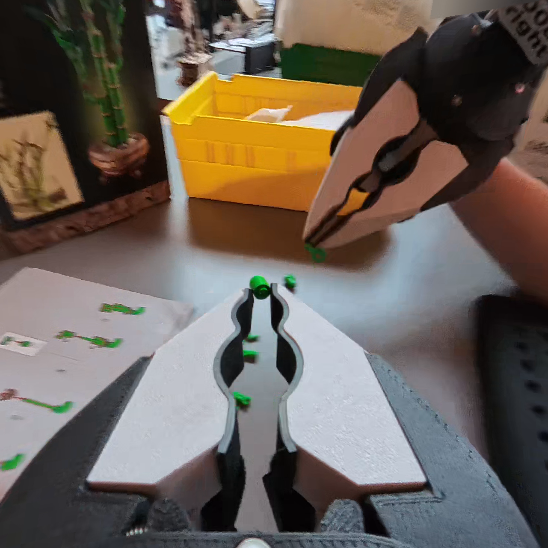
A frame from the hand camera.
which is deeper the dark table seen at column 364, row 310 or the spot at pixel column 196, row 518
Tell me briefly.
Looks like the dark table seen at column 364, row 310.
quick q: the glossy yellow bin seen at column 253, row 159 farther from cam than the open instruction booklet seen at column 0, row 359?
Yes.
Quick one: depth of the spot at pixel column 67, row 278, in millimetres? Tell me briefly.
326 mm from the camera.
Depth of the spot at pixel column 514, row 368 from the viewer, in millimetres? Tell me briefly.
262 mm from the camera.
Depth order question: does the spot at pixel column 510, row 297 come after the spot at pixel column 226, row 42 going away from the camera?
No.
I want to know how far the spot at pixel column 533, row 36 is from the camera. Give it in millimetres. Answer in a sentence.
Its depth is about 206 mm.
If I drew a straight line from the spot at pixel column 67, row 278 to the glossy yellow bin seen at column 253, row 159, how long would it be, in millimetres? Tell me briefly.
~242 mm
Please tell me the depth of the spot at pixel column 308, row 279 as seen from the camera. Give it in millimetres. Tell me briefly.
Close to 359 mm.
